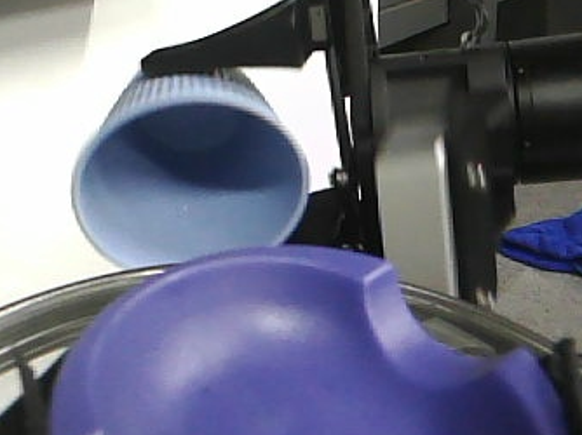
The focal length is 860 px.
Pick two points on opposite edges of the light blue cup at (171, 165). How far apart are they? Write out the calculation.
Real size: about 8.6 cm
Opposite edges: (72, 179), (299, 149)
Apparent size = sqrt((299 - 72)^2 + (179 - 149)^2) = 229 px
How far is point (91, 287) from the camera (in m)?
0.198
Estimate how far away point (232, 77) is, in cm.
34.1
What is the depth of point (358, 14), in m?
0.317
